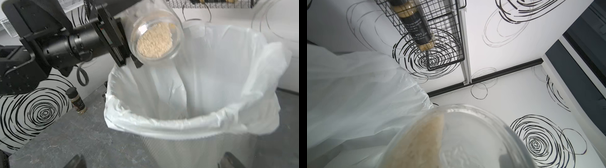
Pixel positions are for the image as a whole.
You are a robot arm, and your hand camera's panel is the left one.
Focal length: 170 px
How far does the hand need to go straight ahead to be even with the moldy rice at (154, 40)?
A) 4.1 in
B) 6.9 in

B

